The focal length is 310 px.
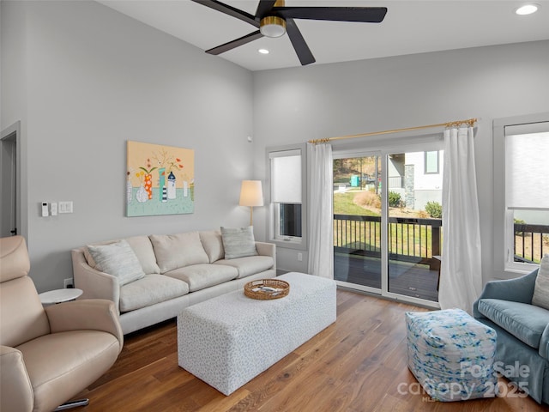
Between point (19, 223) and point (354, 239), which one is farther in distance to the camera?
point (354, 239)

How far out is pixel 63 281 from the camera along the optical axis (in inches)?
126

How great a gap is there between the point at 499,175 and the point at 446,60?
1.45m

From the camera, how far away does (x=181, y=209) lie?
4.26m

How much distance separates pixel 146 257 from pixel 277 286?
5.24 feet

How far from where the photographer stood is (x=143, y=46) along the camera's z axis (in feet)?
12.6

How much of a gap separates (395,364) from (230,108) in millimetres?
4138

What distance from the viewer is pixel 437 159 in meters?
3.73

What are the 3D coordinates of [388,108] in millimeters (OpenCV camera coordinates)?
(1475, -1264, 4023)

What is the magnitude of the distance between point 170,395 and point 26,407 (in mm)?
868

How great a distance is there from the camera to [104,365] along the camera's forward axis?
1.89 metres

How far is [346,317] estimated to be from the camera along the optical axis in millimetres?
3467

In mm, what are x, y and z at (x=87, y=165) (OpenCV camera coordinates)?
(-2046, -445, 3383)

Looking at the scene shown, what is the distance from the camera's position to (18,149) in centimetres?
312

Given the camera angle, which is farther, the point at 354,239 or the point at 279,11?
the point at 354,239

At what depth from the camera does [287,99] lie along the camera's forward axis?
4.95 meters

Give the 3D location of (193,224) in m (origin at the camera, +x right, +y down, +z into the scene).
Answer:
(-1.16, 0.26, 4.45)

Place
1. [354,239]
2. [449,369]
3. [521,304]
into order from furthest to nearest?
[354,239]
[521,304]
[449,369]

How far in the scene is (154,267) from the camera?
3.56 m

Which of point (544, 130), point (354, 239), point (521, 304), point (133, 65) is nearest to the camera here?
point (521, 304)

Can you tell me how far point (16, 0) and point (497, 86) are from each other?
5091 millimetres

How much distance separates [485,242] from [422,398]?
6.64ft

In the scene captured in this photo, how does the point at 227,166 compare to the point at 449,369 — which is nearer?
the point at 449,369
